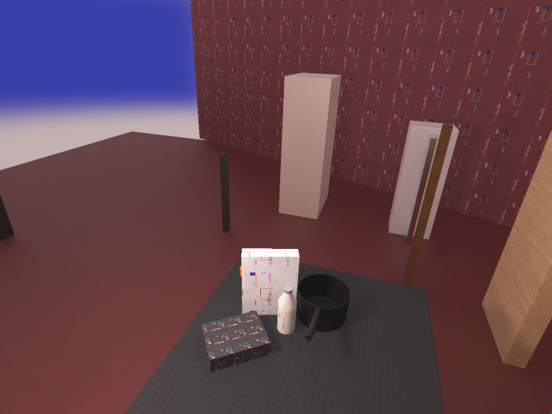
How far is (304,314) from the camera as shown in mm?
1203

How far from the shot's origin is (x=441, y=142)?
2080 mm

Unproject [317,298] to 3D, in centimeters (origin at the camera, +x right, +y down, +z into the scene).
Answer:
(17.4, 38.4, 135.5)

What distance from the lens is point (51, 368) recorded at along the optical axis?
5.814ft

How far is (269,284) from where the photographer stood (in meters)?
1.20

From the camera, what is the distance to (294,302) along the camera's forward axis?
1.14 metres

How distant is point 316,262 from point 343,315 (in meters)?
1.56

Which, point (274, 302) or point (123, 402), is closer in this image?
point (274, 302)

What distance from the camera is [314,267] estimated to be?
1.55m

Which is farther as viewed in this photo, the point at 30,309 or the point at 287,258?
the point at 30,309

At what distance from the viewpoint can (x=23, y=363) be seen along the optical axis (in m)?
1.79

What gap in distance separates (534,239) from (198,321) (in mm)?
1824

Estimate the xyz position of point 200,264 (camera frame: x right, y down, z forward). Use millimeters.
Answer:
(-618, 478, 2677)

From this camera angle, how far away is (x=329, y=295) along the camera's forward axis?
135.4 centimetres

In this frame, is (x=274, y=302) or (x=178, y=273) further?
(x=178, y=273)

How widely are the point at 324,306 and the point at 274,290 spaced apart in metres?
0.24

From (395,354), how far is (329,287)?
0.34m

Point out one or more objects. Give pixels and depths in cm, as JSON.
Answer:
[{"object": "box", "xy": [235, 340], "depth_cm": 107.9}, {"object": "bottle", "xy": [287, 311], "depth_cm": 113.5}, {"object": "pot", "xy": [324, 297], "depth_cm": 136.1}]
